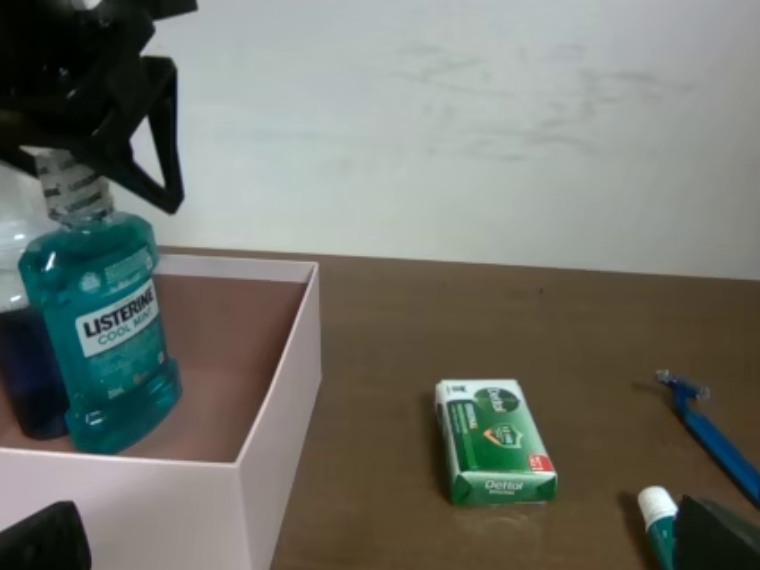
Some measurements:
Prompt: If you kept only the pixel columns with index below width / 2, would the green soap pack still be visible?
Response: No.

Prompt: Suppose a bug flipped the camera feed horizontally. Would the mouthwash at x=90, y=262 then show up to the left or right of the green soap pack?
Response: Right.

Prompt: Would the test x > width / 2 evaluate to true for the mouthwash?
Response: No.

